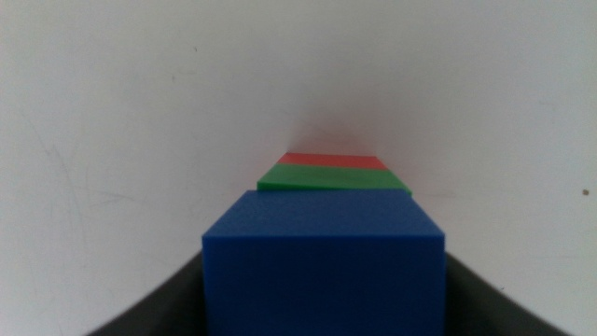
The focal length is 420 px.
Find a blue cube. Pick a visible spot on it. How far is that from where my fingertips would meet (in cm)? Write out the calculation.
Where the fingertips would meet: at (322, 279), depth ~ 11.9 cm
Blue cube: at (321, 271), depth ~ 10.0 cm
Ahead = object depth - fingertip depth = 10.0 - 11.9 = -1.9 cm
Right of the fingertips ~ -0.1 cm
Down from the fingertips ~ -0.7 cm
Distance = sqrt(ahead**2 + right**2 + down**2) = sqrt((-1.9)**2 + (-0.1)**2 + (-0.7)**2) = 2.0 cm
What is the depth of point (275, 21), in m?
0.223
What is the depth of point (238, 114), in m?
0.232
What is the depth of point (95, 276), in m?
0.252
